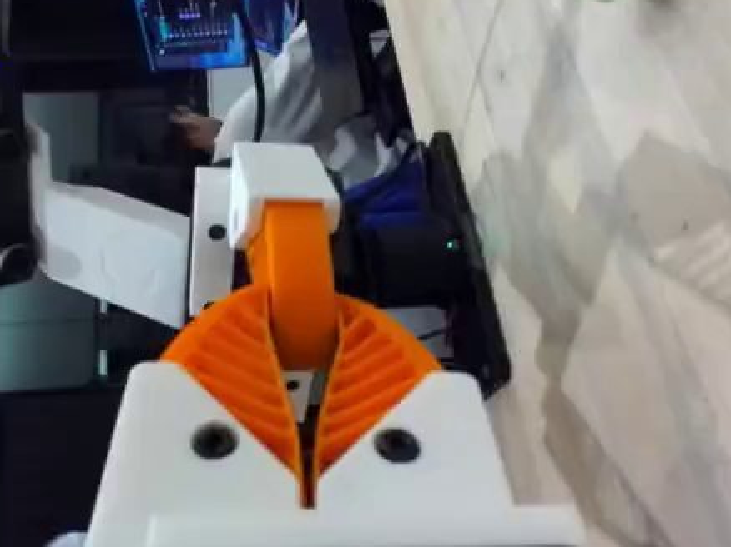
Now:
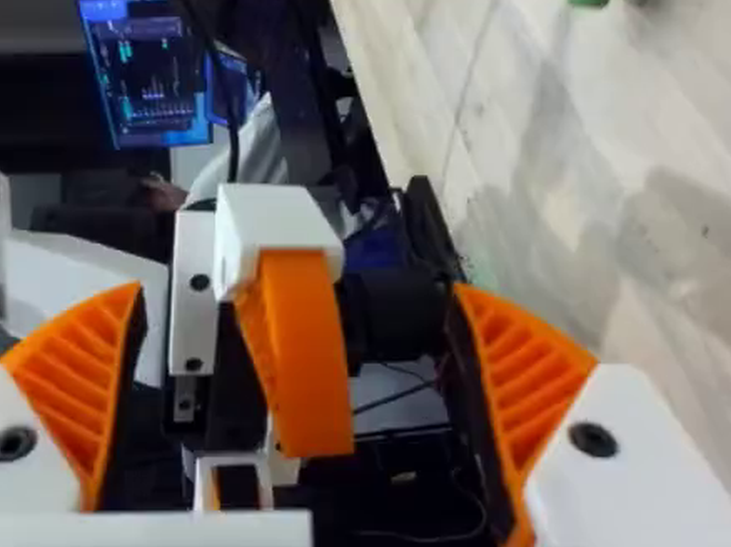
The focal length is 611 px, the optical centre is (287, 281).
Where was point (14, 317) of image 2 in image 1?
[53, 262]
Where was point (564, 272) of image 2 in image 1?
[564, 241]
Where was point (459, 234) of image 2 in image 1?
[475, 194]
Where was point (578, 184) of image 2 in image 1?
[581, 159]
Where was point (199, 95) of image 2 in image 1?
[236, 16]
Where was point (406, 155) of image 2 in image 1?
[432, 108]
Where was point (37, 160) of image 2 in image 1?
[74, 81]
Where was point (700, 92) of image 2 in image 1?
[692, 88]
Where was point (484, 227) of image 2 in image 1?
[497, 189]
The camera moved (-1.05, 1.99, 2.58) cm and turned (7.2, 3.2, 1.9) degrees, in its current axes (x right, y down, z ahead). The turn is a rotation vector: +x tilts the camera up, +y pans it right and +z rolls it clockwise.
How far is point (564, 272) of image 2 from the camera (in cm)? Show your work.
Match in image 1: (564, 241)
Lens distortion: small
Corrected for the turn = (564, 241) rotated by (-7.2, -3.2, -1.9) degrees = (523, 310)
Shift in x = 523 − 564 = -41 px
Pixels from centre = 523 − 287 = 236 px
Depth = (focal length × move right − pixels from centre × move ahead) ÷ shift = (611 × (-1.05) − 236 × 2.58) ÷ (-41) = (-641.55 − 608.88) ÷ (-41) = -1250.43 ÷ (-41) = 30.5 cm
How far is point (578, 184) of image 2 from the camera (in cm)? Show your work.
Match in image 1: (581, 159)
Lens distortion: small
Corrected for the turn = (581, 159) rotated by (-7.2, -3.2, -1.9) degrees = (533, 231)
Shift in y = 231 − 184 = 47 px
Pixels from centre = 231 − 281 = -50 px
Depth = (focal length × move down − pixels from centre × move ahead) ÷ shift = (611 × 1.99 − (-50) × 2.58) ÷ 47 = (1215.89 − (-129)) ÷ 47 = 1344.89 ÷ 47 = 28.6 cm
